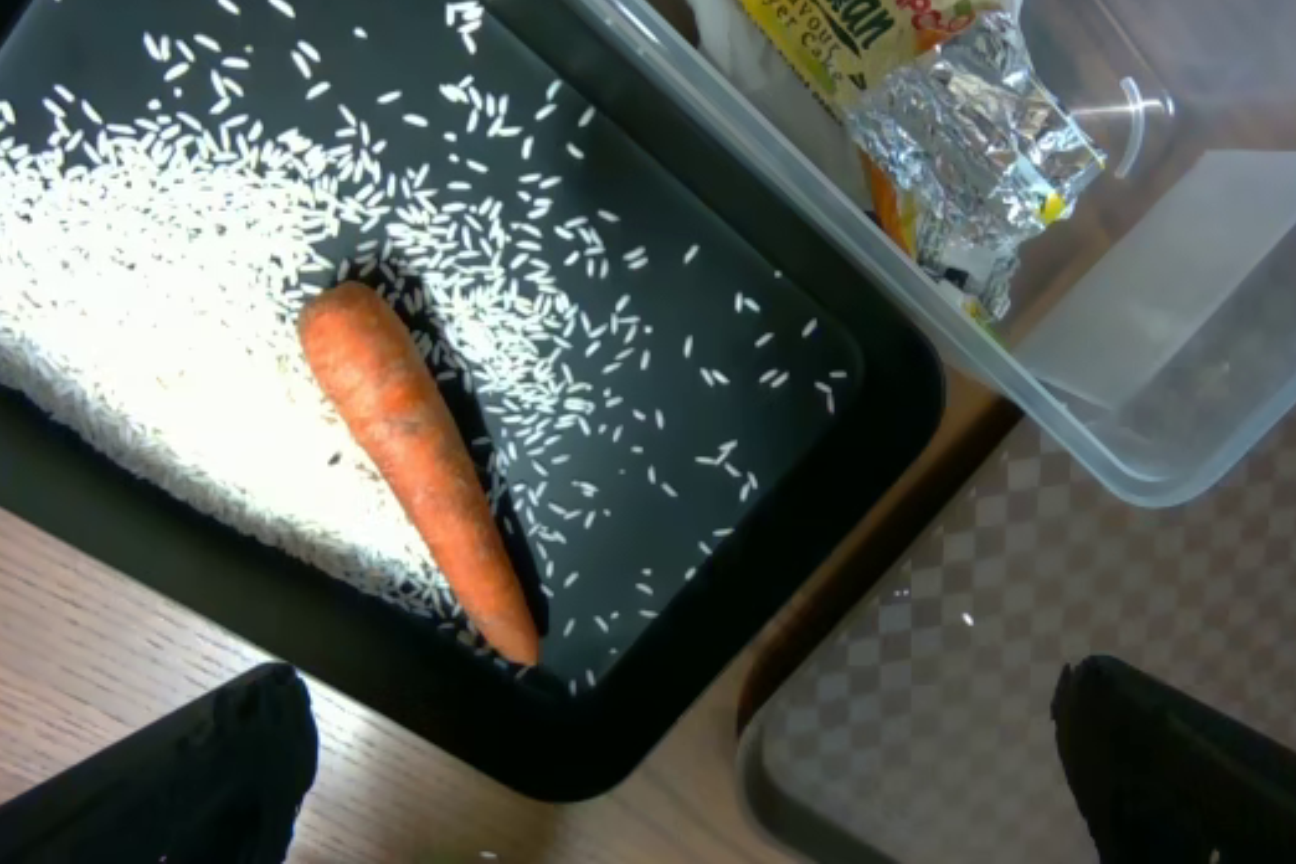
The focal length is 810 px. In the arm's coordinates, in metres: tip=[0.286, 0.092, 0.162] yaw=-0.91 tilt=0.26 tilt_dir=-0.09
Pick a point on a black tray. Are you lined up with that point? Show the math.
Black tray: at (698, 294)
Going straight down, the gripper lands at: (581, 383)
Error right in the picture ~ 0.038 m
Error up in the picture ~ 0.028 m
Picture right, in the arm's axes = (cos(yaw), sin(yaw)) = (cos(-0.91), sin(-0.91)) = (0.614, -0.790)
Picture up, in the arm's axes = (-sin(yaw), cos(yaw)) = (0.790, 0.614)
Move = error right * picture right + error up * picture up = 0.038 * (0.614, -0.790) + 0.028 * (0.790, 0.614) = (0.045, -0.013) m
Target = tip + move = (0.286, 0.092) + (0.045, -0.013) = (0.331, 0.079) m
Length of the move = sqrt(0.045**2 + (-0.013)**2) = 0.047 m
Lined up (within 0.02 m)? 0.047 >= 0.02, so no
